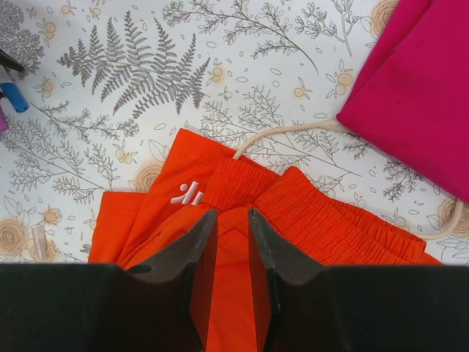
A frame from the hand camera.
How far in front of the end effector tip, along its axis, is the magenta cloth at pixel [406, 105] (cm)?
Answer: 11 cm.
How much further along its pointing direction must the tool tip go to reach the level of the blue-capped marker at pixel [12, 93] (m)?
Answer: 0.17 m.
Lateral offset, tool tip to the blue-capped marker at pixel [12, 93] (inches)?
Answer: Left: 9 in.
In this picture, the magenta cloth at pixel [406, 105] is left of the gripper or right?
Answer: Right.
